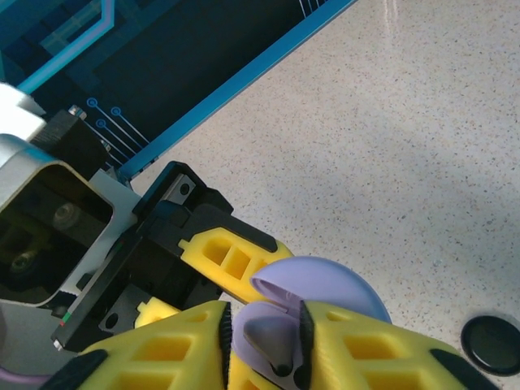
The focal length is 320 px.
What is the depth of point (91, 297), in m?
0.13
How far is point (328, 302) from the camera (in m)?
0.09
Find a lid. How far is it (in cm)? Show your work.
Location: (490, 340)
Edges: (490, 316), (490, 373)
Apparent span = 373 - 316 = 57 px
True span ~ 4.7 cm
Distance from the camera = focal length * true span / apparent span = 320 * 4.7 / 57 = 26.4 cm
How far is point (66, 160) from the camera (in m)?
0.10
